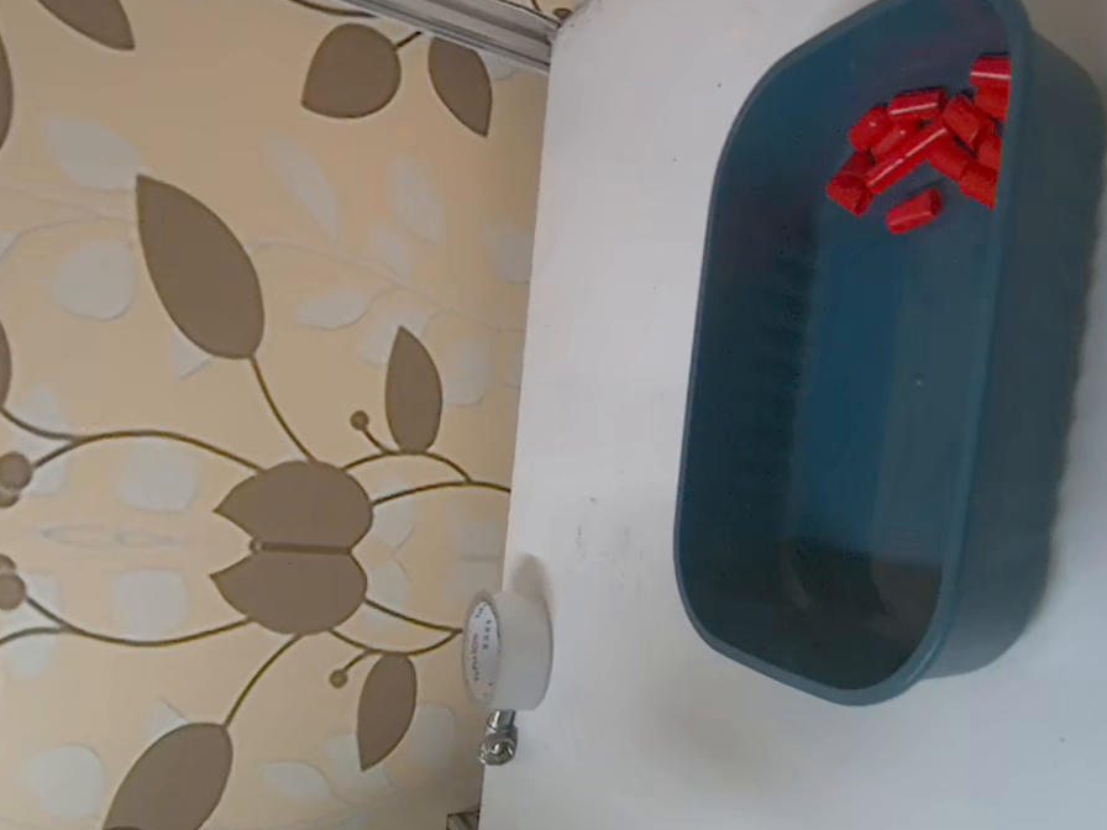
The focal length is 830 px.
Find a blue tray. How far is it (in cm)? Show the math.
Position in the image: (885, 357)
Opposite edges: (698, 309), (1076, 356)
Apparent span = sqrt((1076 - 698)^2 + (356 - 309)^2) = 381 px
Physical span ≈ 16.4 cm
Depth = focal length * physical span / apparent span = 830 * 16.4 / 381 = 35.7 cm
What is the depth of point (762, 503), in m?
0.42
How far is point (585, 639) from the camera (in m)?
0.63
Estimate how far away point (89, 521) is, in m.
0.70
